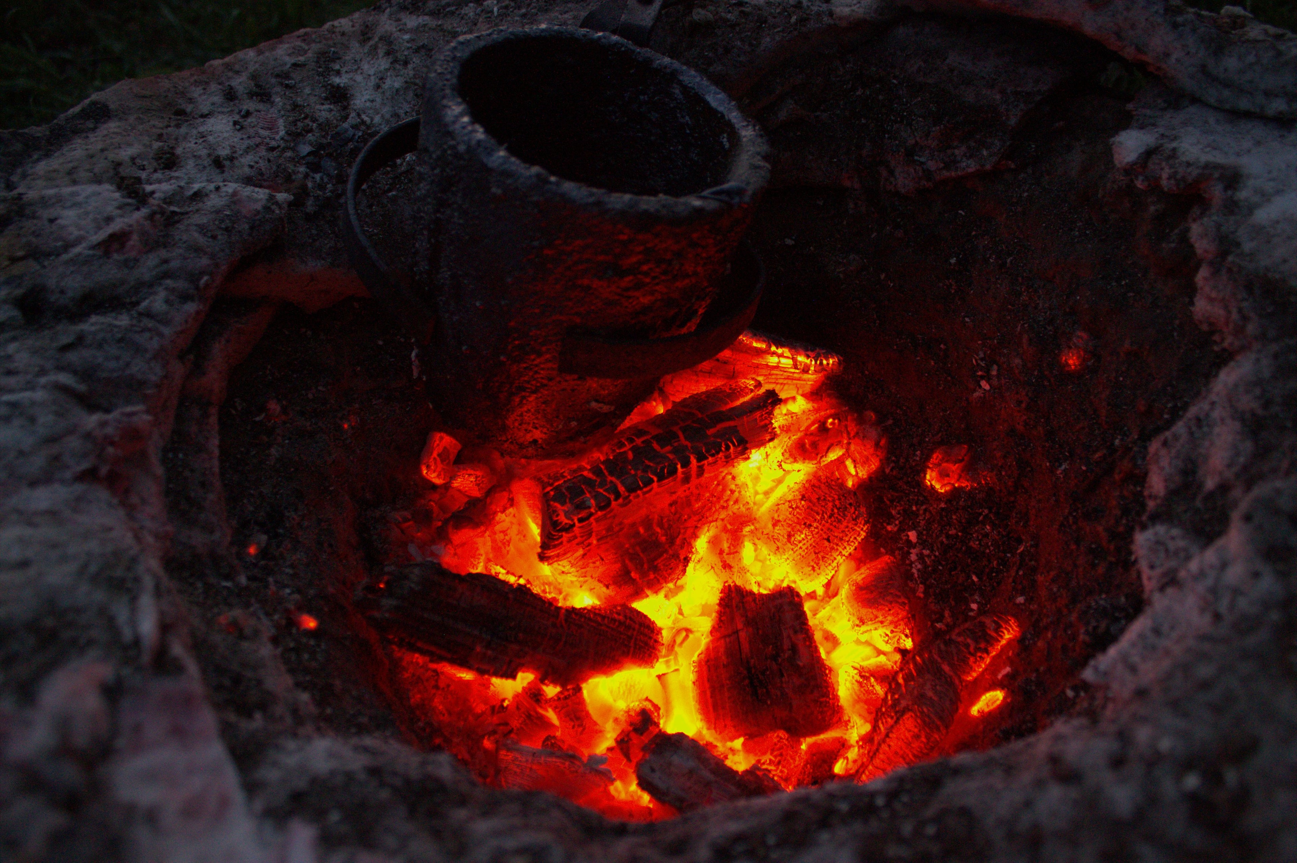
<question>How far back from the lens is the pot rim?</question>
<answer>315 millimetres</answer>
<question>What length does the pot rim have?</question>
<answer>113 millimetres</answer>
<question>Give me the width of the smoldering wood piece @ <506, 626>, please.</question>
<answer>34 millimetres</answer>
<question>From the camera, how far is the smoldering wood piece @ <506, 626>?</question>
<answer>375 millimetres</answer>
<question>Quick question, how long is the smoldering wood piece @ <506, 626>?</question>
<answer>111 millimetres</answer>
